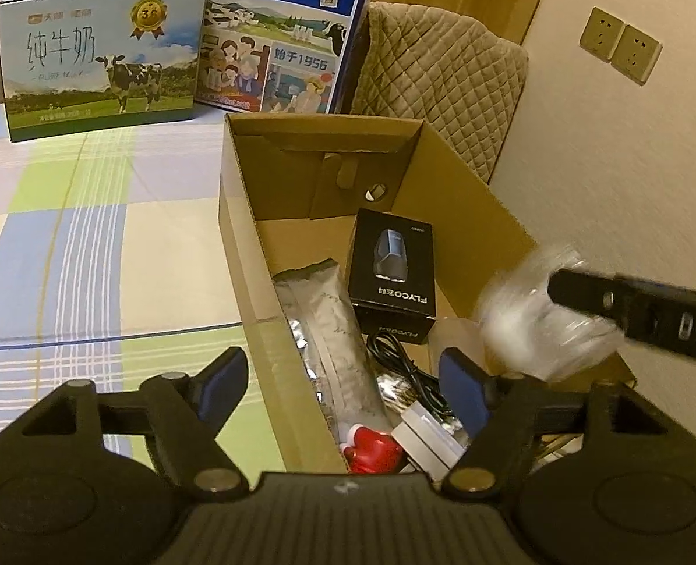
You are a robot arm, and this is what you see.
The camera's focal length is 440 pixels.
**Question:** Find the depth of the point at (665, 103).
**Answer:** approximately 21.3 inches

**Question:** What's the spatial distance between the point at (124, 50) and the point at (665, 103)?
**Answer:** approximately 32.4 inches

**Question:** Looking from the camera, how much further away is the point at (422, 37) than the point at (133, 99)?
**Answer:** approximately 6.3 inches

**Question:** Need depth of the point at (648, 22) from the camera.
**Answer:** approximately 20.4 inches

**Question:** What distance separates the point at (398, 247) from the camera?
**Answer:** approximately 16.1 inches

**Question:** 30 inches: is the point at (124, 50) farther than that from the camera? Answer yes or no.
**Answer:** no

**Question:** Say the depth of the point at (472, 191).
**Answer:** approximately 15.0 inches

